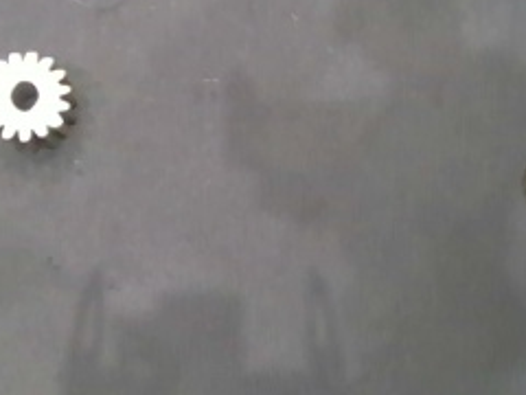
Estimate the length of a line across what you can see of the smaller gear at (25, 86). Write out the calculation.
Real span ≈ 4.2 cm
Endpoints: (25, 53), (25, 141)
Span in pixels = 141 - 53 = 88 px
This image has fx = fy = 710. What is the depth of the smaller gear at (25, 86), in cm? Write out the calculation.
Distance = focal length × real span / span in pixels = 710 × 4.2 / 88 = 33.9 cm
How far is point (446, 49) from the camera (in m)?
0.352
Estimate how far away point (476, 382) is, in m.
0.335
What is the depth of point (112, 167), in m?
0.349
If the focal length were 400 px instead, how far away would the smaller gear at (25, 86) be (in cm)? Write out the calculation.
Distance = focal length × real span / span in pixels = 400 × 4.2 / 88 = 19.1 cm
